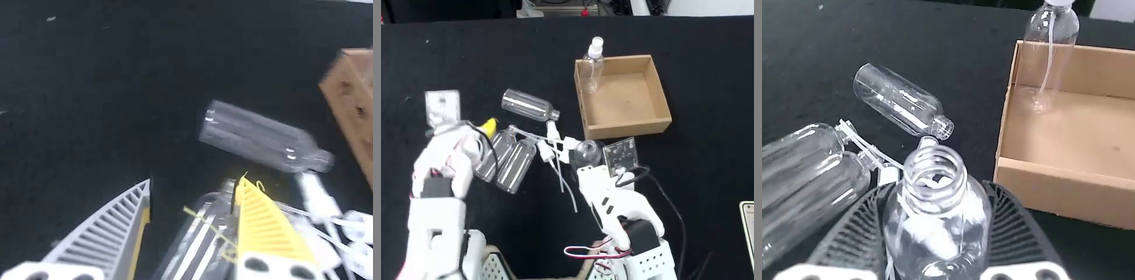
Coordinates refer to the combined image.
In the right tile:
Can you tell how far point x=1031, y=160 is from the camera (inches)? about 9 in
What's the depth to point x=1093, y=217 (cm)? about 20 cm
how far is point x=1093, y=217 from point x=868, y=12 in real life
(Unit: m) about 0.35 m
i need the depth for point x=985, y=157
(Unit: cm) about 24 cm
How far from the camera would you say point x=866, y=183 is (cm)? about 23 cm
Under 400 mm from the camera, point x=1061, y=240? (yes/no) yes
